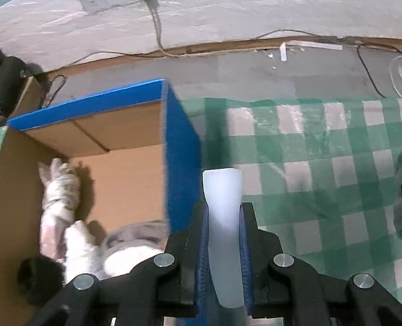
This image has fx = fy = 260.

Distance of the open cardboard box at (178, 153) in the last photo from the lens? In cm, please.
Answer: Approx. 21.6 cm.
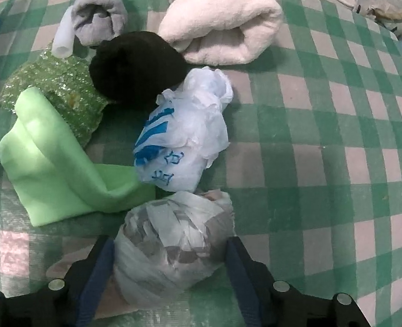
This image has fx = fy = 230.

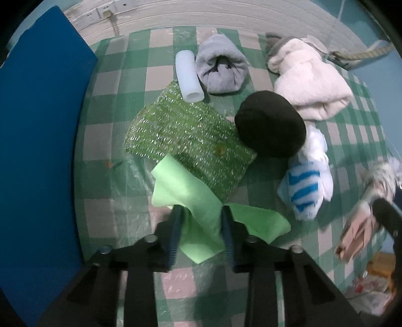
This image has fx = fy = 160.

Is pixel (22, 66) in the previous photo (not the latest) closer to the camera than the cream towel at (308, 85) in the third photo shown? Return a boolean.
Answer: False
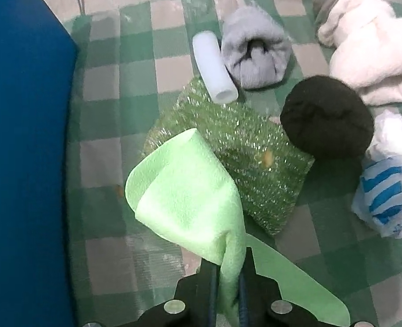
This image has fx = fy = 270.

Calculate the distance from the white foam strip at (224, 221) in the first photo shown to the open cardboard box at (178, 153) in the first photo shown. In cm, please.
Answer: Approx. 10.9 cm.
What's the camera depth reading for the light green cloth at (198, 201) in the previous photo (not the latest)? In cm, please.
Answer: Approx. 10.4 cm.
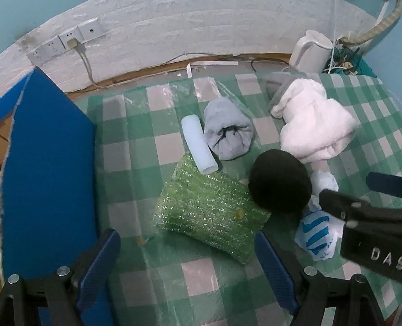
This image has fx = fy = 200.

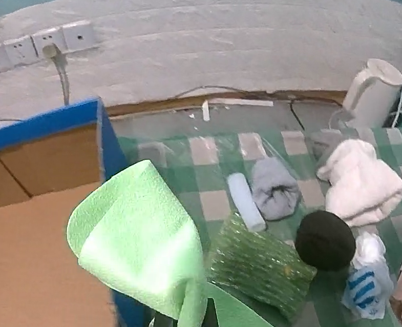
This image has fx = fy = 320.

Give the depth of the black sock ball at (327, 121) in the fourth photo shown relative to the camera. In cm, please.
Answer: Approx. 15.3 cm.
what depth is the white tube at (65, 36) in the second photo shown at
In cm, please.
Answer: Approx. 15.1 cm.
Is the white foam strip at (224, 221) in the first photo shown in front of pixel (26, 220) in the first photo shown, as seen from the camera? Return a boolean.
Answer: True
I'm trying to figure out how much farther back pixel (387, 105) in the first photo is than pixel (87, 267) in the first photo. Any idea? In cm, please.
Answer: Approx. 4.0 cm.
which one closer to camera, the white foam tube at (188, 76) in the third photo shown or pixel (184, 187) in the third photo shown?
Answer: Pixel (184, 187) in the third photo shown.
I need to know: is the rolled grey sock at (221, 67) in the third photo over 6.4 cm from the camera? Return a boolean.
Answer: True
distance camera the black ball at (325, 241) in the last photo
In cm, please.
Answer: Approx. 27.9 cm.
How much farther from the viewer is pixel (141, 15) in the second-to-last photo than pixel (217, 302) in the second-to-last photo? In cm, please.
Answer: Approx. 35.8 cm.
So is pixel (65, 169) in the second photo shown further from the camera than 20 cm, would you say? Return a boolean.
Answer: False
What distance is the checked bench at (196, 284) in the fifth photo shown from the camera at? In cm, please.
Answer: Approx. 15.8 cm.
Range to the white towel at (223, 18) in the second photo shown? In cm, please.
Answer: Approx. 13.0 cm.
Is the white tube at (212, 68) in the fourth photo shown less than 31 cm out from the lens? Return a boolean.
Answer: True
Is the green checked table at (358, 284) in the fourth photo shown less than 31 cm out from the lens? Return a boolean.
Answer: True
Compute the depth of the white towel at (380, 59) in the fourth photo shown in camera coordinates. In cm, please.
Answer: Approx. 14.8 cm.
